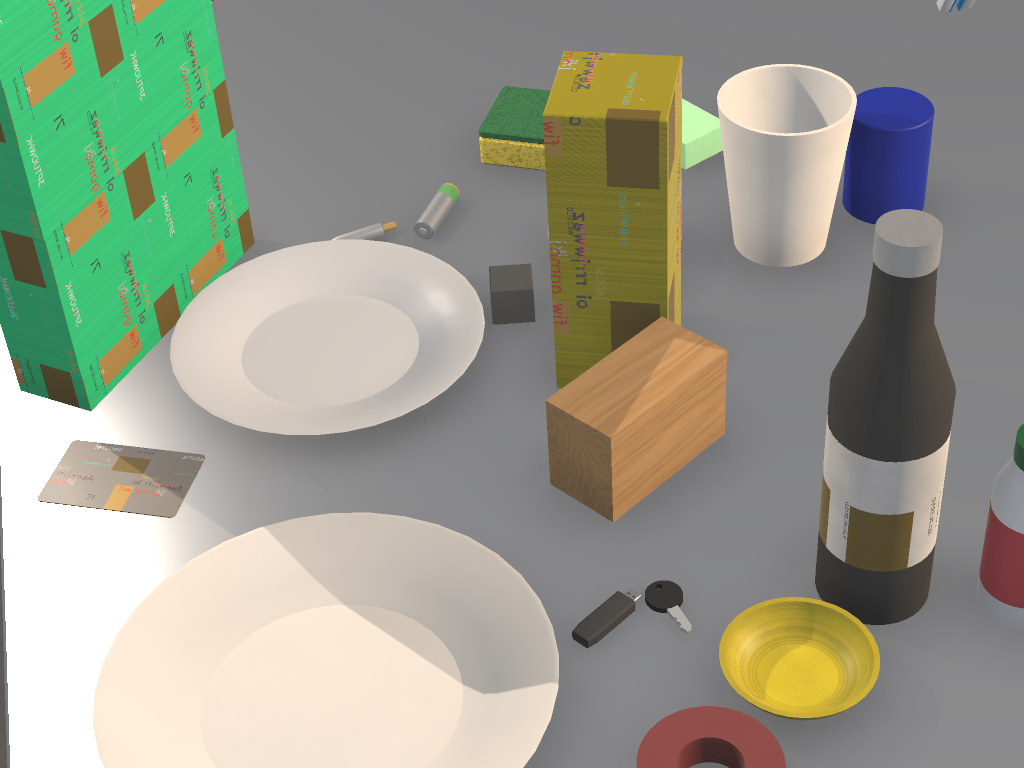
For the spot at pixel [281, 665] versus the plug near [368, 232], the deeper object is the plug near [368, 232].
The camera's distance to the battery near [436, 211] comes out to 122.4 centimetres.
Measured from the camera, the farther of the block near [636, 417] and the spot at pixel [991, 199] is the spot at pixel [991, 199].
The range from the camera to the spot at pixel [219, 399] is 108.0 centimetres.
In camera coordinates, the card near [122, 478] has a depth of 105.1 centimetres.
The actual distance between the block near [636, 417] and the battery near [436, 211] is close to 31.1 centimetres.
Comparing the spot at pixel [862, 40] and the spot at pixel [260, 341], the smaller distance from the camera belongs to the spot at pixel [260, 341].
